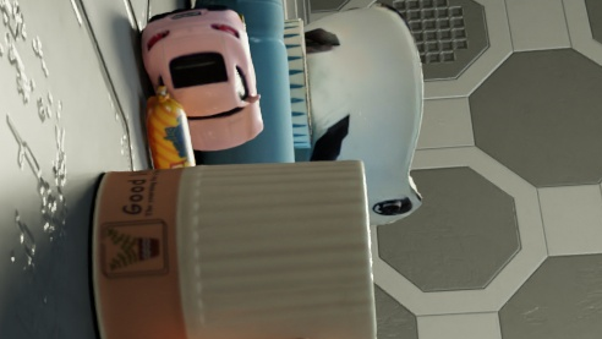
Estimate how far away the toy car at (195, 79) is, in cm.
58.6
